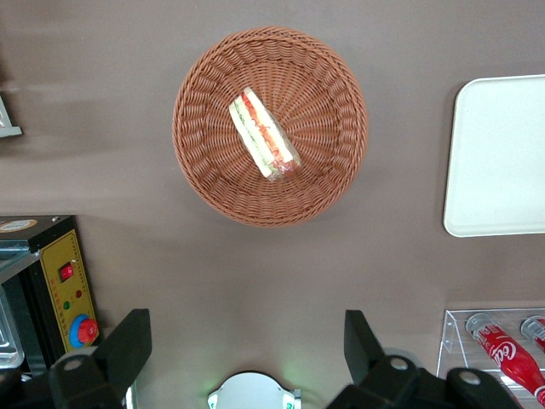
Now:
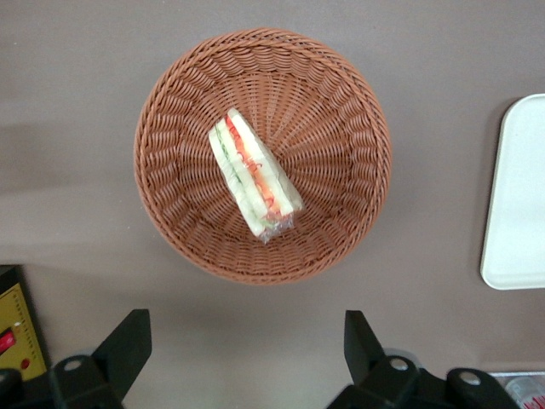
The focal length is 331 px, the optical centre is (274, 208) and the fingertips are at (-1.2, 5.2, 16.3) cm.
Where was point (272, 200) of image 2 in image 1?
[277, 151]
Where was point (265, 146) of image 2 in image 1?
[272, 115]
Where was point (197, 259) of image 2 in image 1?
[218, 205]
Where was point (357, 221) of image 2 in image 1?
[342, 175]
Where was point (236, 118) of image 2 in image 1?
[250, 94]
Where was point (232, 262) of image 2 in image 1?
[244, 209]
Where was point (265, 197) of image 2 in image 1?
[272, 149]
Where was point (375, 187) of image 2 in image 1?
[356, 148]
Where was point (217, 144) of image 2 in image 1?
[236, 114]
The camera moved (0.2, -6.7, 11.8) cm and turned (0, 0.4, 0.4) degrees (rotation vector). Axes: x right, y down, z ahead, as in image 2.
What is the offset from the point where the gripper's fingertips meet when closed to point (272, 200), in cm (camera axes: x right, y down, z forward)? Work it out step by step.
Same point in image 1: (277, 151)
Lens distortion: small
Corrected for the turn = (277, 151) rotated by (0, -0.4, -0.4) degrees = (274, 151)
Disparity in y = 151 - 200 = -49 px
Pixels from centre = 151 - 208 = -57 px
Depth = (focal length * move down - pixels from centre * move ahead) / disparity = (331 * (-6.7) - (-57) * 11.8) / (-49) = (-2217.7 - (-672.6)) / (-49) = -1545.1 / (-49) = 31.5 cm
Right of the camera = (x - centre x) * depth / focal length = (272 - 274) * 31.5 / 331 = -0.2 cm
Down from the camera = (y - centre y) * depth / focal length = (200 - 208) * 31.5 / 331 = -0.8 cm
Offset = (right, down, depth) - fingertips = (-0.2, -0.8, 31.5) - (-1.2, 5.2, 16.3) = (1.0, -6.0, 15.2) cm
Between the fingers? no
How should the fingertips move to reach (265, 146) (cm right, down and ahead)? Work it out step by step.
Same point in image 1: (272, 115)
Lens distortion: small
Corrected for the turn = (272, 115) rotated by (0, -0.4, -0.4) degrees = (269, 115)
Disparity in y = 115 - 146 = -31 px
Pixels from centre = 115 - 208 = -93 px
Depth = (focal length * move down - pixels from centre * move ahead) / disparity = (331 * (-6.7) - (-93) * 11.8) / (-31) = (-2217.7 - (-1097.4)) / (-31) = -1120.3 / (-31) = 36.1 cm
Right of the camera = (x - centre x) * depth / focal length = (265 - 274) * 36.1 / 331 = -1.0 cm
Down from the camera = (y - centre y) * depth / focal length = (146 - 208) * 36.1 / 331 = -6.8 cm
Offset = (right, down, depth) - fingertips = (-1.0, -6.8, 36.1) - (-1.2, 5.2, 16.3) = (0.2, -12.0, 19.8) cm
Between the fingers? no
